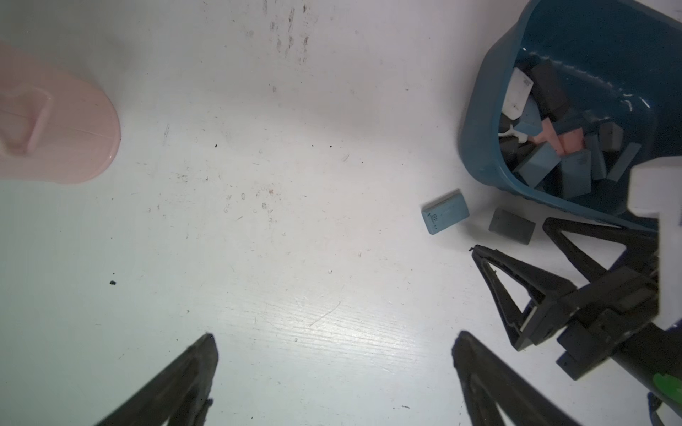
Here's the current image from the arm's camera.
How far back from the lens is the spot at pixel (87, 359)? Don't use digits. two hundred thirty-three millimetres
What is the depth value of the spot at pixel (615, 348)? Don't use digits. one hundred fifty-one millimetres
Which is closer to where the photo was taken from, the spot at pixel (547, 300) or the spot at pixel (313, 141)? the spot at pixel (547, 300)
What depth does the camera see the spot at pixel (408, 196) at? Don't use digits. two hundred fifty-three millimetres
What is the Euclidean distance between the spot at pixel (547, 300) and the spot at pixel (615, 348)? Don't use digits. forty-four millimetres
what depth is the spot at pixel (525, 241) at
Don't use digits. two hundred sixty-two millimetres
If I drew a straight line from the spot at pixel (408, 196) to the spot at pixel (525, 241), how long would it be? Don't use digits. one hundred thirty-nine millimetres
